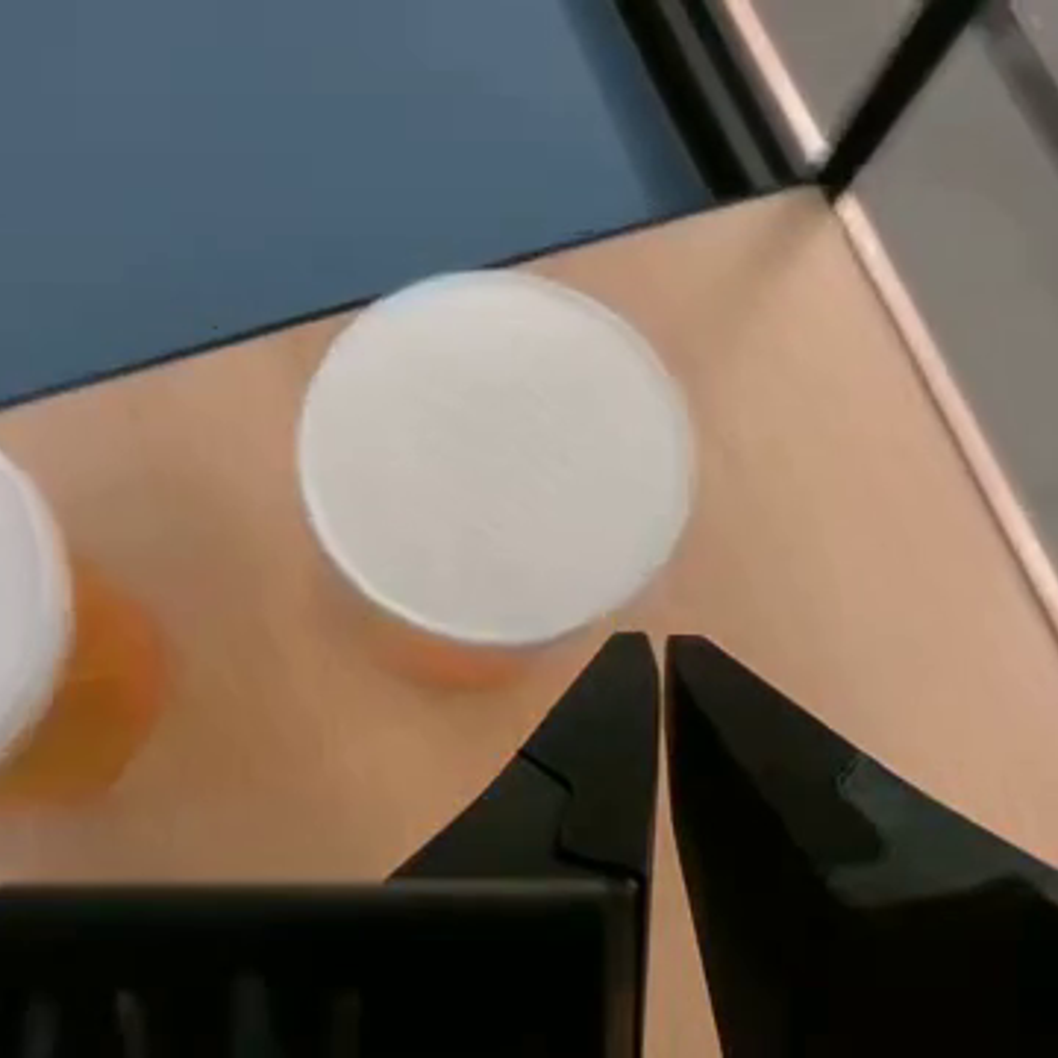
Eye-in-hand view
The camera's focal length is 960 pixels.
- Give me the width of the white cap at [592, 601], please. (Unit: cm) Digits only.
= 4.5
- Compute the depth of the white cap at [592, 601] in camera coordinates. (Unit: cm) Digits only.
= 10.5
